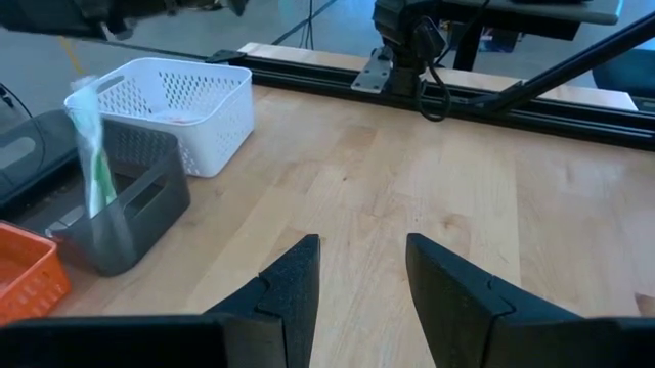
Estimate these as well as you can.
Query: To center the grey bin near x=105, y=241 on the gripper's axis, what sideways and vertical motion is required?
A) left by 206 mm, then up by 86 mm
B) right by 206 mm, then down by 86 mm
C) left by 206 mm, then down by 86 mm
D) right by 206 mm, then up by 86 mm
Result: C
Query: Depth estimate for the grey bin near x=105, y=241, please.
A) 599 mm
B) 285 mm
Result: B
